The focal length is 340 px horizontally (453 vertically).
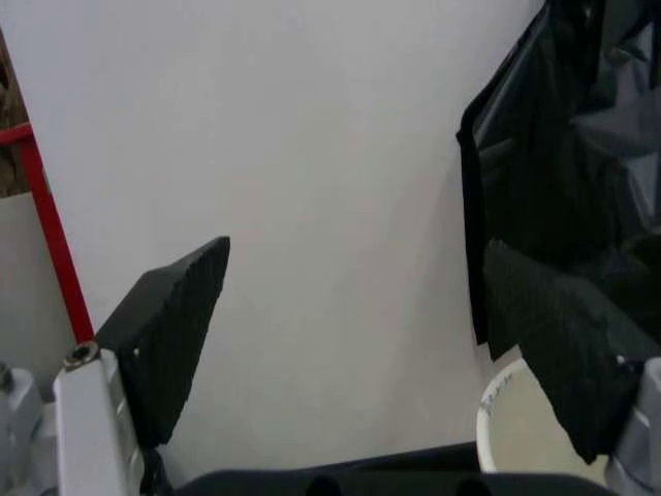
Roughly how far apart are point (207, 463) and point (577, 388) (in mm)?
663

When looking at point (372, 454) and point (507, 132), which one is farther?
point (372, 454)

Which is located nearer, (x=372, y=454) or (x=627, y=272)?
(x=627, y=272)

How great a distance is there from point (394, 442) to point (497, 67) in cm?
48.3

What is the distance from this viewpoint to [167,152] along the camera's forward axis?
49.8 cm

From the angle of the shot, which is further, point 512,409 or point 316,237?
point 316,237

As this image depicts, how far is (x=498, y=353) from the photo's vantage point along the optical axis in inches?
19.90

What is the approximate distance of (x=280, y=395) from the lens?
58.2 cm

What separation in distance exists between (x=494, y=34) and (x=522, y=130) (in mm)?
109

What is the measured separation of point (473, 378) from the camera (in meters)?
0.565

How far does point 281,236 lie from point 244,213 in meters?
0.063

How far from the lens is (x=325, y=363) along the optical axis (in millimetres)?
566

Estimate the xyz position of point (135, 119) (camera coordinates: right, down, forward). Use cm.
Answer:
(-28.6, -14.5, 48.9)

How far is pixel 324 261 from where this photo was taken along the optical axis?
0.528 m

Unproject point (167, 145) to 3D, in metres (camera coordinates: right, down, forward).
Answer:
(-0.241, -0.117, 0.496)

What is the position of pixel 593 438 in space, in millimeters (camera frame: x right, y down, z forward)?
(62, 33, 78)

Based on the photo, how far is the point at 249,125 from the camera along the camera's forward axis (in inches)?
19.16

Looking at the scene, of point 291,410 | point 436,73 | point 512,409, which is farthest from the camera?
point 291,410

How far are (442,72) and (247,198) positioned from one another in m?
0.314

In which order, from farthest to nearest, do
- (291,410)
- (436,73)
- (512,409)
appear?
1. (291,410)
2. (436,73)
3. (512,409)

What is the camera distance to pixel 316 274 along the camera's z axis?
533 millimetres

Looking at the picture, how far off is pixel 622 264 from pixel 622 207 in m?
0.065

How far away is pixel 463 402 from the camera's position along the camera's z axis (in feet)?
1.888
